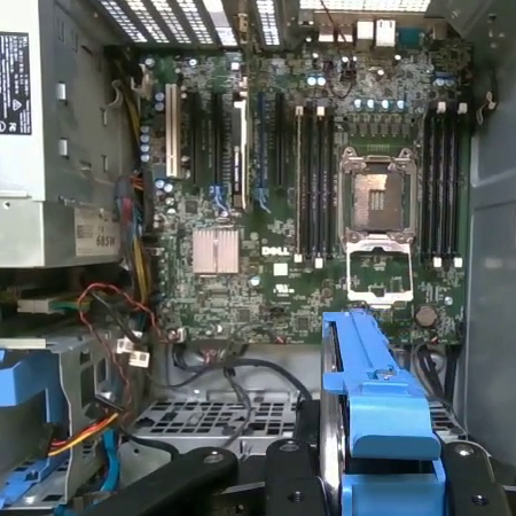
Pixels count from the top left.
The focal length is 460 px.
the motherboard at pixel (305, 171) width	315mm
